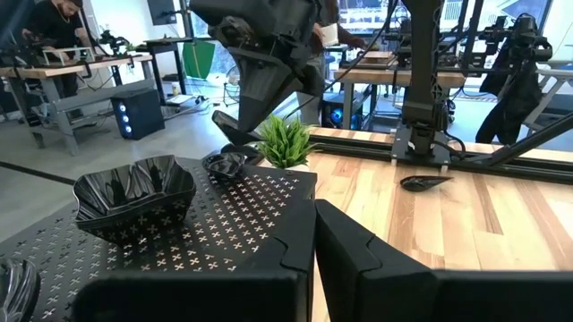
Work out how far the black perforated metal stand at pixel (225,224) is from the camera's viewpoint. Use inches. 10.0 inches
Is pixel (371,259) or pixel (455,169) the nearer one? pixel (371,259)
How far from the camera would you say pixel (440,204) is (inches)? 20.9 inches
How much distance separates the camera from pixel (215,52) (inches)? 191.7 inches
Need the closer of pixel (60,168) and pixel (425,58) to the camera. pixel (425,58)
How much distance separates the camera from pixel (476,162) (inches)? 25.0 inches
